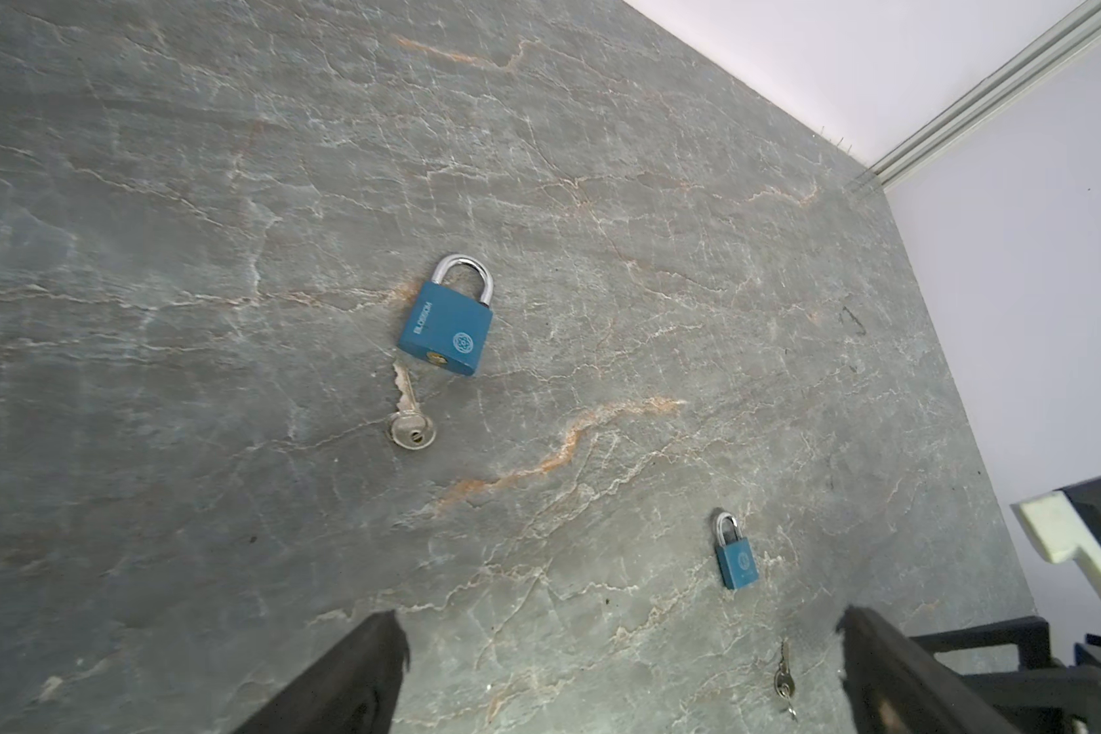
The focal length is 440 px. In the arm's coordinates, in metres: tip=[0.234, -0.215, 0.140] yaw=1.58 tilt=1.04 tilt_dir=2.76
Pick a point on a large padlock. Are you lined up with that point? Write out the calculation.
Large padlock: pixel (445, 326)
Spot straight below the gripper: (445, 631)
Gap right in the image ≈ -0.025 m
Gap up in the image ≈ 0.126 m
Image right, in the arm's axes = (cos(yaw), sin(yaw)) = (cos(1.58), sin(1.58)) = (-0.009, 1.000)
Image up, in the arm's axes = (-sin(yaw), cos(yaw)) = (-1.000, -0.009)
Move = gap right × image right + gap up × image up = -0.025 × (-0.009, 1.000) + 0.126 × (-1.000, -0.009) = (-0.126, -0.026) m
New position = tip + move = (0.234, -0.215) + (-0.126, -0.026) = (0.108, -0.241) m
Distance to move = √((-0.126)² + (-0.026)²) = 0.129 m
Lined up (within 0.02 m)? 0.129 ≥ 0.02, so no
